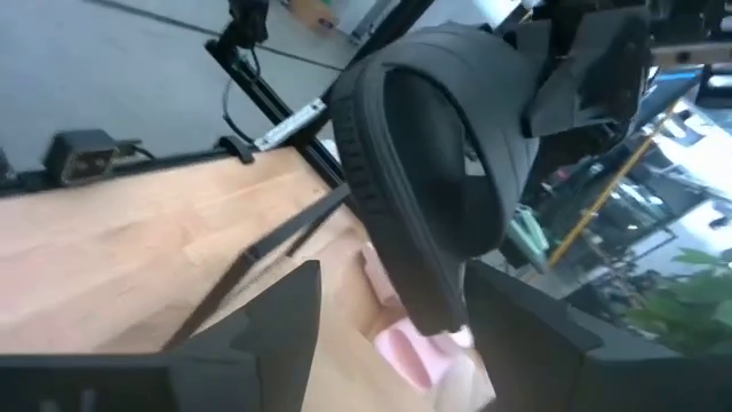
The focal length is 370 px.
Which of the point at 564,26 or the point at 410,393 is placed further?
the point at 410,393

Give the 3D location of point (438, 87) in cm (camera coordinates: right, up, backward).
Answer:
(2.8, 4.6, -14.0)

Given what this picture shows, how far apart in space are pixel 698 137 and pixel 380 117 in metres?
5.733

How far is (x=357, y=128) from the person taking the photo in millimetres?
134

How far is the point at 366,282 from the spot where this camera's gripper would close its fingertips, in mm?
515

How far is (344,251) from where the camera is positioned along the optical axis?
629mm

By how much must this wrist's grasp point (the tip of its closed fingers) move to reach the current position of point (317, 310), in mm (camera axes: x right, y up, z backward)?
(-23, -9, 7)

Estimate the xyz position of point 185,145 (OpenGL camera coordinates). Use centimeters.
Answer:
(-25.2, 9.0, -52.5)

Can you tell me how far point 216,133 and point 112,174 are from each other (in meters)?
0.215

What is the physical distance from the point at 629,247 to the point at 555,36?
18.156 feet

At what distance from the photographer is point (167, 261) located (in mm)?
383

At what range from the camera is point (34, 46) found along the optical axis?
1.495 metres

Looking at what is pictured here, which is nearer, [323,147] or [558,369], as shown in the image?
[558,369]

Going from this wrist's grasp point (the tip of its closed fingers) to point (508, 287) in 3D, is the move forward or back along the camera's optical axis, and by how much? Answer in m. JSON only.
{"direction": "back", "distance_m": 0.024}

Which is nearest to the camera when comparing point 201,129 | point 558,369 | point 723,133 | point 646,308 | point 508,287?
point 558,369

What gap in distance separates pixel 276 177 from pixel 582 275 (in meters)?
5.317

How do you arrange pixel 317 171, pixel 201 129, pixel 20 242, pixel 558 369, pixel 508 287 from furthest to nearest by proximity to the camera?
pixel 317 171
pixel 201 129
pixel 20 242
pixel 508 287
pixel 558 369

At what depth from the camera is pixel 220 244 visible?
44.8 centimetres

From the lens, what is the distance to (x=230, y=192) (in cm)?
52.4

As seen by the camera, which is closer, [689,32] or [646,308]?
[689,32]

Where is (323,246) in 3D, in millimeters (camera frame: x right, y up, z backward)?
(-65, -59, -595)

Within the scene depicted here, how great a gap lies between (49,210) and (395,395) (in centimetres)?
39.0

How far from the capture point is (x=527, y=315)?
0.074 metres

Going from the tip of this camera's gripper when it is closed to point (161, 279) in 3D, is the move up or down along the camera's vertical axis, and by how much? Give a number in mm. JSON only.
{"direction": "down", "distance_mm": 50}

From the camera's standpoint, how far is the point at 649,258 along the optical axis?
4.503 meters

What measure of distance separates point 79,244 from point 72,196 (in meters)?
0.058

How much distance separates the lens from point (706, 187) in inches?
167.29
